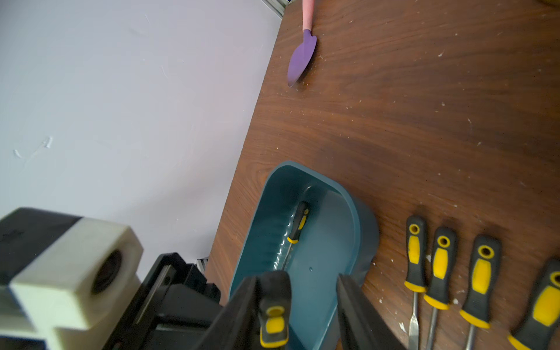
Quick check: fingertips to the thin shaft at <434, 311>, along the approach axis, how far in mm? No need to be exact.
42 millimeters.
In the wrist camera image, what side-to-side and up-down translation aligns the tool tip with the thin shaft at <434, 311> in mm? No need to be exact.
Right 123 millimeters / down 86 millimeters.
